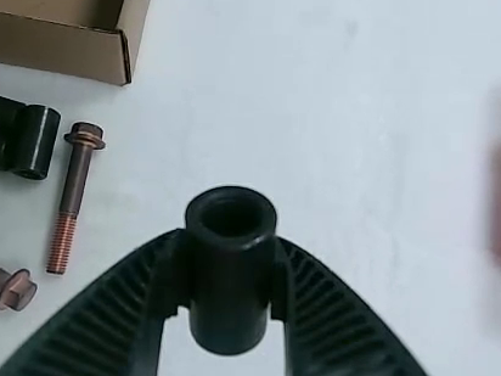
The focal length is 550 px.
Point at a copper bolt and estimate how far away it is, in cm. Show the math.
Location: (84, 135)
Opposite edges: (67, 263), (87, 123)
Size in the image = sqrt((87 - 67)**2 + (263 - 123)**2) = 141 px
Physical size ~ 6.8 cm
Distance from the camera = focal length * physical size / size in the image = 550 * 6.8 / 141 = 26.5 cm
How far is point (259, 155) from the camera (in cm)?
28.9
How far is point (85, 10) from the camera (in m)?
0.304
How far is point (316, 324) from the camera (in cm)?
10.1
